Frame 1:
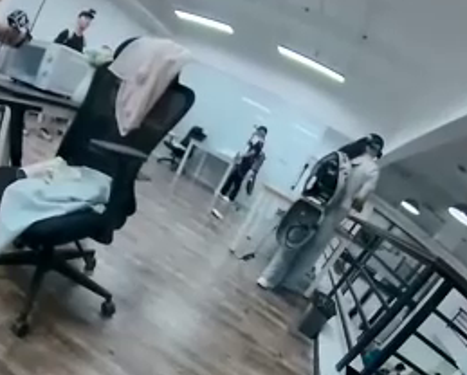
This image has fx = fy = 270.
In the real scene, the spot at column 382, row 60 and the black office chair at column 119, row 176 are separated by 17.2 ft, point to point.
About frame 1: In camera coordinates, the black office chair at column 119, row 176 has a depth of 2.9 ft.
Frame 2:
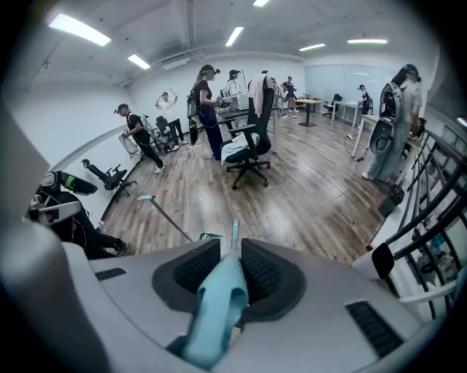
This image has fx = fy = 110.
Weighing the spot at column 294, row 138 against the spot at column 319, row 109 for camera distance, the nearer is the spot at column 294, row 138.
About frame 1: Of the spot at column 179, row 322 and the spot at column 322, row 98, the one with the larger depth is the spot at column 322, row 98.
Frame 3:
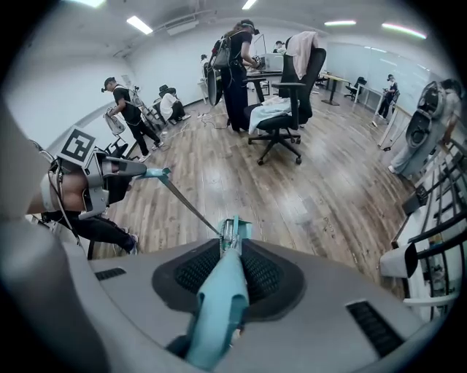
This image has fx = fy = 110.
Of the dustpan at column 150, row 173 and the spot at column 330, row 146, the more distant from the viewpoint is the spot at column 330, row 146.
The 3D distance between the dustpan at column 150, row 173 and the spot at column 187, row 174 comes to 3.6 ft.
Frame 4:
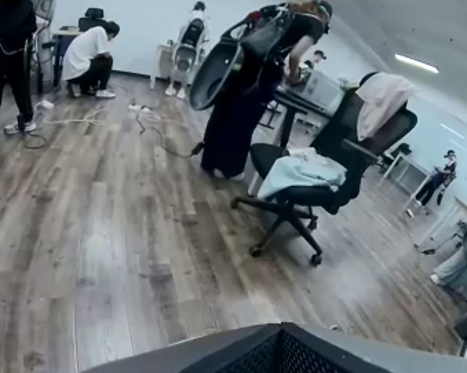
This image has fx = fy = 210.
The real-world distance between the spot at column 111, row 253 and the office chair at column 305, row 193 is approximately 3.0 ft.
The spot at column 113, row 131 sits 6.1 ft from the camera.
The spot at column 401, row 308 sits 3.2 ft from the camera.
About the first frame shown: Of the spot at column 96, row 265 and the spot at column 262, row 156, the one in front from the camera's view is the spot at column 96, row 265.
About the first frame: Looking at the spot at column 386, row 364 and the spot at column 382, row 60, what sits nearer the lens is the spot at column 386, row 364.
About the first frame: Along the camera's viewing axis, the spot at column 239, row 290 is 6.6 ft out.
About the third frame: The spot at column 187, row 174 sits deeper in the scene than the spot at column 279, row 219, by 1.7 ft.
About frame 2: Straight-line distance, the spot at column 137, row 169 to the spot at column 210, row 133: 10.1 ft.
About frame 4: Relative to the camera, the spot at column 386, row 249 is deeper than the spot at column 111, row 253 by 2.2 ft.
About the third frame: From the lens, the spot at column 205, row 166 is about 4.3 ft away.
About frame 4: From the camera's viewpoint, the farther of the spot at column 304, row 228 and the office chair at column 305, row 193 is the spot at column 304, row 228.
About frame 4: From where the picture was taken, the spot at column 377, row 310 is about 3.1 ft away.
